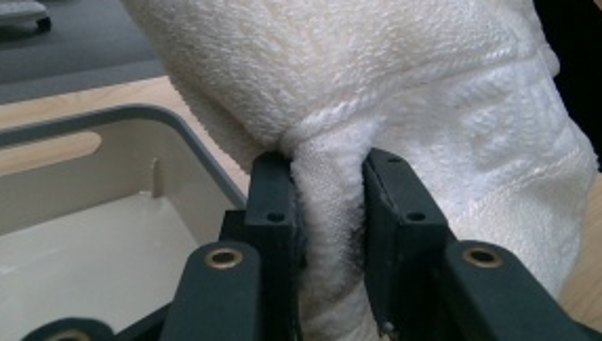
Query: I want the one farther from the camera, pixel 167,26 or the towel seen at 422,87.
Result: Between pixel 167,26 and the towel seen at 422,87, the greater distance from the camera belongs to the towel seen at 422,87.
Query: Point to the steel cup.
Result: There isn't a steel cup in this view.
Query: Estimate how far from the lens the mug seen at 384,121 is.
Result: This image doesn't seem to have a mug in it.
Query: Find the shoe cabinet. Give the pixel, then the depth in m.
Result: I'd need a view that shows the shoe cabinet, and this one doesn't.
